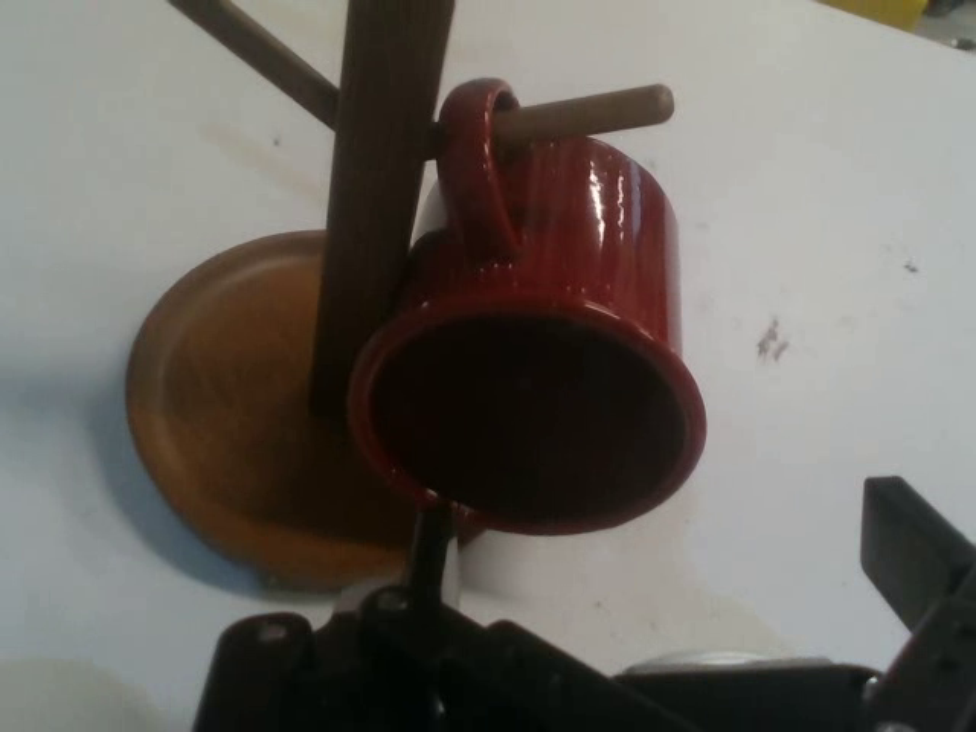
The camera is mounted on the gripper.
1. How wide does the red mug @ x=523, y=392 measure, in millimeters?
Close to 84 millimeters.
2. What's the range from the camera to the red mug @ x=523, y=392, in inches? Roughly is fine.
Roughly 12 inches from the viewpoint.
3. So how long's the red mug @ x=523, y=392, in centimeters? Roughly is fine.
It's 12 centimeters long.
